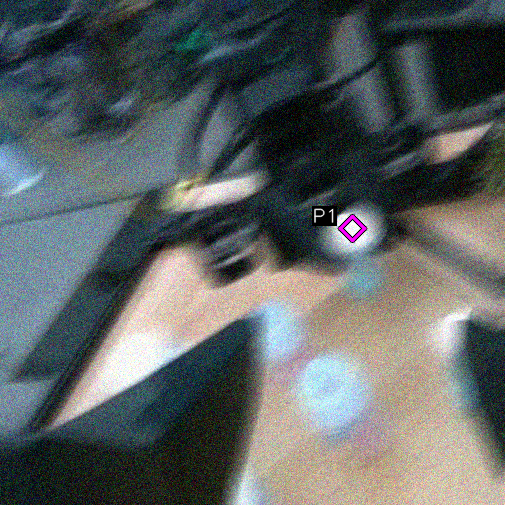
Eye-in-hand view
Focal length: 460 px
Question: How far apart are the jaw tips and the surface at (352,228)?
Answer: 6.0 inches

